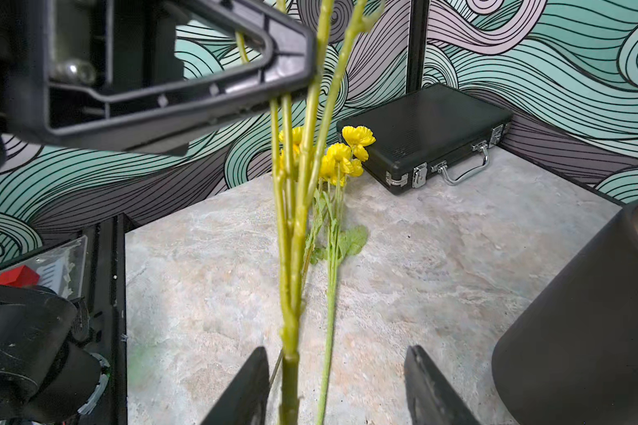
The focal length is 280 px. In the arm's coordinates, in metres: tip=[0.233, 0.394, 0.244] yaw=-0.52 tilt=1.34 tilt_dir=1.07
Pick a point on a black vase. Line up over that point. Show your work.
Black vase: at (609, 351)
Going straight down, the gripper lands: below the image
Error right in the image ≈ 0.166 m
Error up in the image ≈ 0.038 m
Image right, in the arm's axes = (cos(yaw), sin(yaw)) = (cos(-0.52), sin(-0.52)) = (0.868, -0.497)
Image up, in the arm's axes = (-sin(yaw), cos(yaw)) = (0.497, 0.868)
Move = error right × image right + error up × image up = 0.166 × (0.868, -0.497) + 0.038 × (0.497, 0.868) = (0.163, -0.050) m
Goal = tip + move = (0.233, 0.394) + (0.163, -0.050) = (0.396, 0.344) m
Distance to move = √(0.163² + (-0.050)²) = 0.170 m
Lined up already (within 0.02 m)? 0.170 ≥ 0.02, so no
